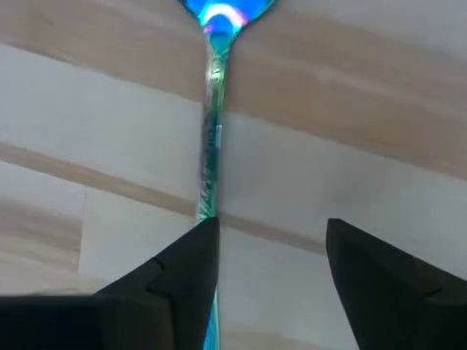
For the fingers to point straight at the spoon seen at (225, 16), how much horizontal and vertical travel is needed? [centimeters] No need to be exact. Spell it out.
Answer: left: two centimetres, up: seven centimetres
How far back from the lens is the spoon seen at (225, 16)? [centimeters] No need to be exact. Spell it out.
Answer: nine centimetres
